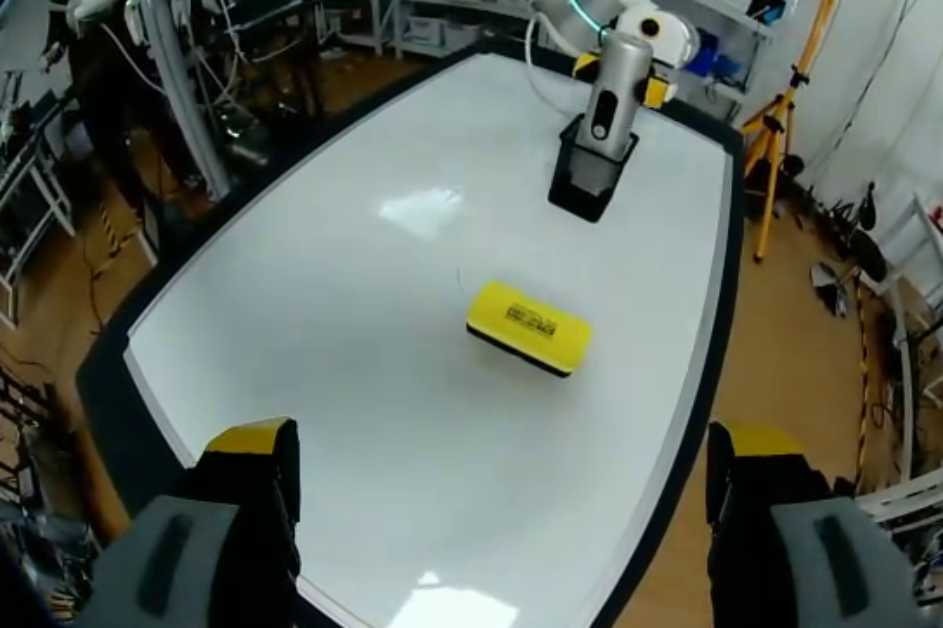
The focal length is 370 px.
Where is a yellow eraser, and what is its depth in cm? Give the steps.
Location: (507, 320)
Endpoints: (474, 301), (583, 354)
Size in the image = sqrt((583 - 474)^2 + (354 - 301)^2) = 121 px
True size ≈ 10.9 cm
Distance = focal length * true size / size in the image = 370 * 10.9 / 121 = 33.3 cm
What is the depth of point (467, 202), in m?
0.441
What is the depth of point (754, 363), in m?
1.195
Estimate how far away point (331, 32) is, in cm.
249.7
